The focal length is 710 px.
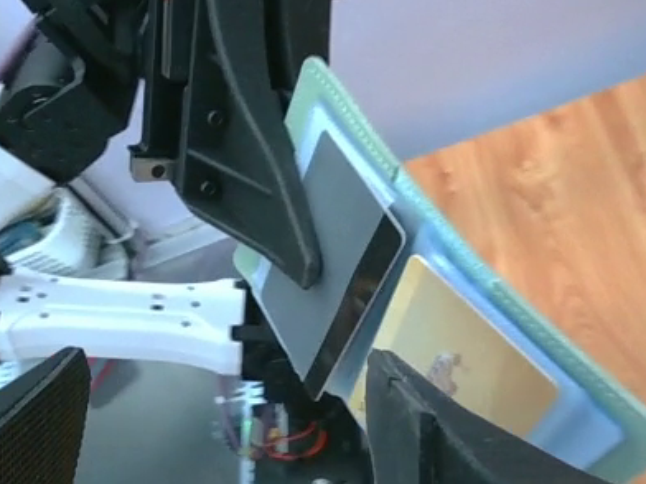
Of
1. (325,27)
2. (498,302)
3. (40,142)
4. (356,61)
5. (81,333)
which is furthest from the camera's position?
(356,61)

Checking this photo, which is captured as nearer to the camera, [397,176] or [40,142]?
[397,176]

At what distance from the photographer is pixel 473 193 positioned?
28.64 inches

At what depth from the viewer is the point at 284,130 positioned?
254 mm

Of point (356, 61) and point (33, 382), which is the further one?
point (356, 61)

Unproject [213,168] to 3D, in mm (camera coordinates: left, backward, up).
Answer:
(44, -283, 29)

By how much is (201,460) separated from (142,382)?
137 millimetres

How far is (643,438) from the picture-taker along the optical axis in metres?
0.175

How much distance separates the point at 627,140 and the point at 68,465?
2.177 feet

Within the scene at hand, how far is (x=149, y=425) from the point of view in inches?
28.00

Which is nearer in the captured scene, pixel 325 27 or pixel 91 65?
pixel 325 27

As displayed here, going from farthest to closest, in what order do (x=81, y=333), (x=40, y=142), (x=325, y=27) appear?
(x=81, y=333), (x=40, y=142), (x=325, y=27)

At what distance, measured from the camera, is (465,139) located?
2.728 feet

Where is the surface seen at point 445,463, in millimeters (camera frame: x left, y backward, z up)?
(-15, -91, -28)

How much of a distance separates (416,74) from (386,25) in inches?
2.70

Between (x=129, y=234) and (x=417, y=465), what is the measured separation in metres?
0.828

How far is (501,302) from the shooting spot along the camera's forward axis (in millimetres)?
192

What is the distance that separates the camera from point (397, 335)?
0.728ft

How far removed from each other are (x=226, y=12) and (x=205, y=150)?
5.4 cm

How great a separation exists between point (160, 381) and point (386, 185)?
59.0cm

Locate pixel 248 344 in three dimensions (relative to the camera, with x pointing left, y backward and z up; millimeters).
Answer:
(57, -524, -77)

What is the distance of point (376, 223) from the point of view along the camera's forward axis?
0.220m

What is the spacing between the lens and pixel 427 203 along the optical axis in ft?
0.676
